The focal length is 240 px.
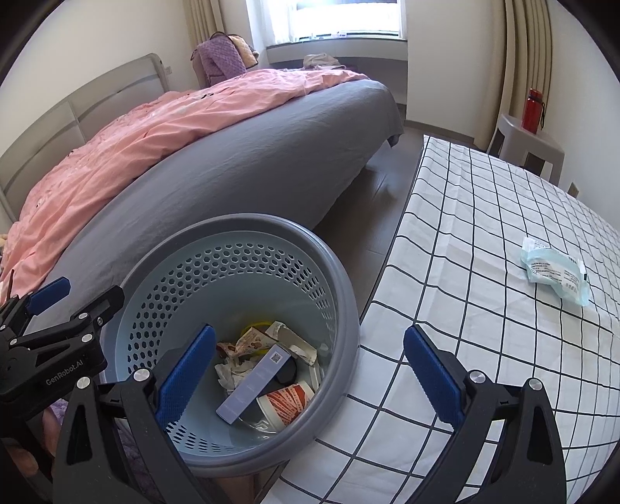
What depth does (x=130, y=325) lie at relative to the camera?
213 mm

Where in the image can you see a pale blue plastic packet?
(554,271)

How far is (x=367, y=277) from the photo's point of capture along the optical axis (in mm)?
769

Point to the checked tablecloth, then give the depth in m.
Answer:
(484, 217), 0.250 m

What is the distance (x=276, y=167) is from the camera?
42.7 centimetres

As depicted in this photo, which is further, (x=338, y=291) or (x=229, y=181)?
(x=229, y=181)

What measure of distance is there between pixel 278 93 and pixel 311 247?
514 millimetres

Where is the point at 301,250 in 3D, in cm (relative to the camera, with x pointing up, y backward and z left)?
(0.9, -23.5, 0.9)

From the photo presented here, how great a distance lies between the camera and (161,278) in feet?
0.85

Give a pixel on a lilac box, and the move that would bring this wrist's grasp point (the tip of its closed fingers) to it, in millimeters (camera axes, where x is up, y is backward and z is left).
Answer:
(254, 384), offset (-149, -185, 85)

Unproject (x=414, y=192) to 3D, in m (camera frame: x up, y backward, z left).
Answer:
(0.082, -0.265, -0.127)

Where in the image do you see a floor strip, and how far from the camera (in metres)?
[372,217], 0.951 metres

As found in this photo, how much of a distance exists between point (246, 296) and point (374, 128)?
768 mm

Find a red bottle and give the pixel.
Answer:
(534, 105)

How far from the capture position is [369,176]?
1147 mm

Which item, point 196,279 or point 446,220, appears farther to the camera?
point 196,279

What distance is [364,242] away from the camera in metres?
0.87

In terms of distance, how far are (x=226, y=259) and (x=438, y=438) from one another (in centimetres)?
30.2

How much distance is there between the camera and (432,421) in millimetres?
125

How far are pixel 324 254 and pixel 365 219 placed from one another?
786mm

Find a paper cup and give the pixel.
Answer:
(287, 403)

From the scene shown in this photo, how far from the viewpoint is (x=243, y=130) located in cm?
42.3

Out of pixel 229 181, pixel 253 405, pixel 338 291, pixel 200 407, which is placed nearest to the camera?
pixel 338 291
